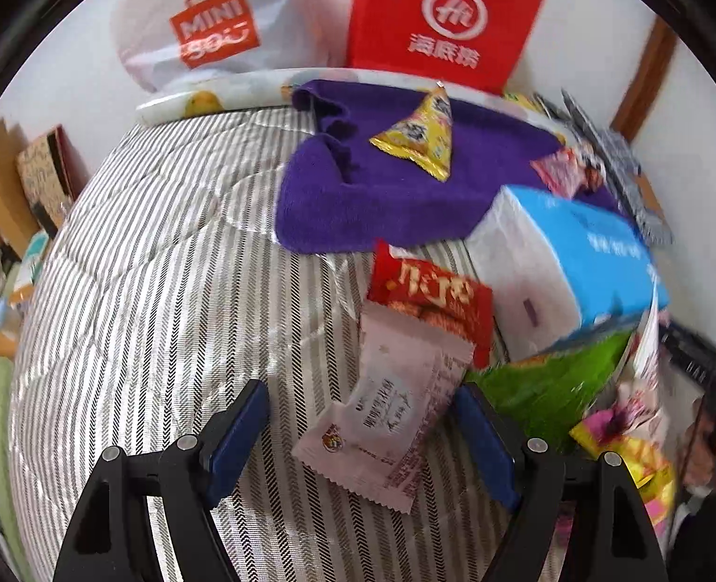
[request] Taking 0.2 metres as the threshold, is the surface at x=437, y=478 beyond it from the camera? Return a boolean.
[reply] False
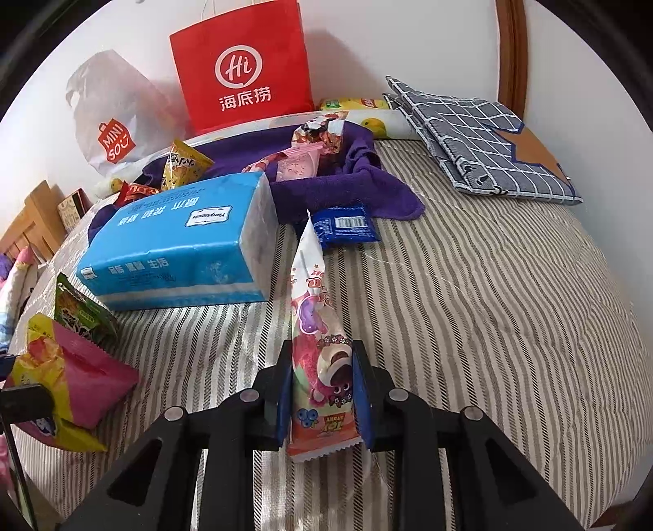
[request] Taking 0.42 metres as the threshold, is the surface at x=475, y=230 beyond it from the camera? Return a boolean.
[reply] False
